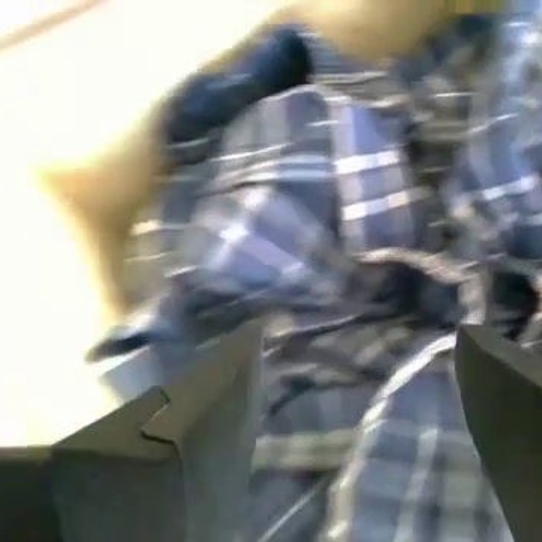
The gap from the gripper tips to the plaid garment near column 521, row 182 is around 12 cm.
